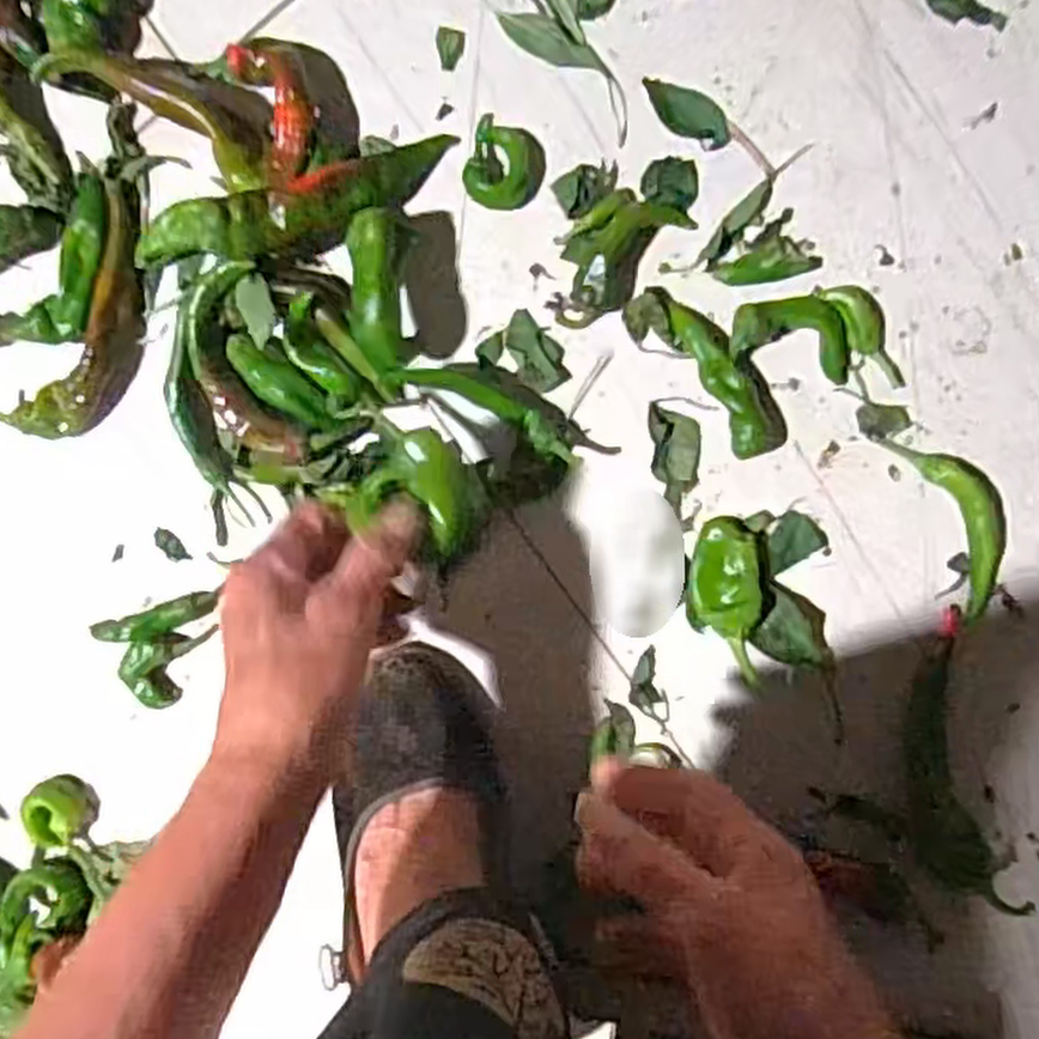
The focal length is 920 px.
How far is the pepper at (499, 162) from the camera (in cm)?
45.9
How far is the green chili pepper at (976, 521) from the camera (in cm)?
45.8
